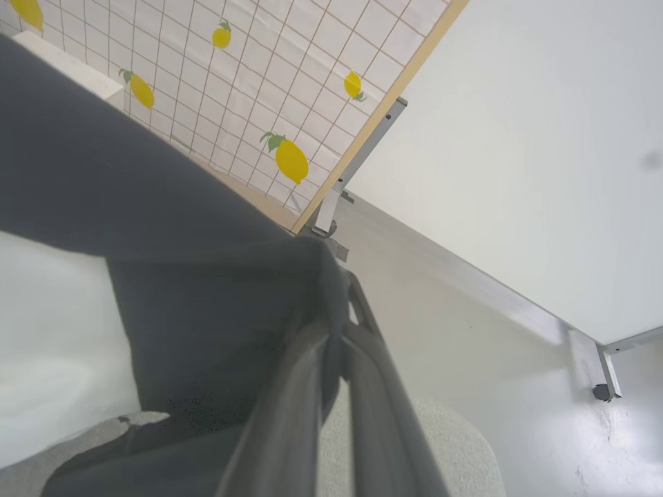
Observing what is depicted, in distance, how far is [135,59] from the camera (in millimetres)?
603

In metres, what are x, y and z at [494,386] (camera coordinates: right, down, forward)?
(0.439, 0.371, 0.920)

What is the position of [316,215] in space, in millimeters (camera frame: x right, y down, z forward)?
(-36, -81, 824)

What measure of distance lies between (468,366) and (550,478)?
0.336 m

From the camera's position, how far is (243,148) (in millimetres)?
693

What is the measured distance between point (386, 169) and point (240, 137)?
361 millimetres

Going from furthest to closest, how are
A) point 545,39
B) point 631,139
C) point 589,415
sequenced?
point 589,415 > point 631,139 > point 545,39

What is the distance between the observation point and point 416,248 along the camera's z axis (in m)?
1.055

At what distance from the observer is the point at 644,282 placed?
90.9cm

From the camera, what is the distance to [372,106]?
1.854 feet

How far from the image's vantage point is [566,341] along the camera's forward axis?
3.948ft

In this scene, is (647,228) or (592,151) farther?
(647,228)

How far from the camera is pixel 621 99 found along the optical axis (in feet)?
2.013

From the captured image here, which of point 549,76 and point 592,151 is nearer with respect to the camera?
point 549,76

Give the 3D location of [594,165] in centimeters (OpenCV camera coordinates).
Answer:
(55.2, -17.5, 71.5)

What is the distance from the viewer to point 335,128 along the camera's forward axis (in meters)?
0.609

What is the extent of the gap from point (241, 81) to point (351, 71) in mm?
198

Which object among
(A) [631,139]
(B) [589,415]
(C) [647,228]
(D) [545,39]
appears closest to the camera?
(D) [545,39]

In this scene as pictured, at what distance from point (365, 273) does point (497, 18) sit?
59.0 centimetres

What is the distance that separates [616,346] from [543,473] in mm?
531

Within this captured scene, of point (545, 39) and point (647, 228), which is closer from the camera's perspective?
point (545, 39)

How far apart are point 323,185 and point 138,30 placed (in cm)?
42.7

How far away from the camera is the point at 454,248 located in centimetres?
98.3
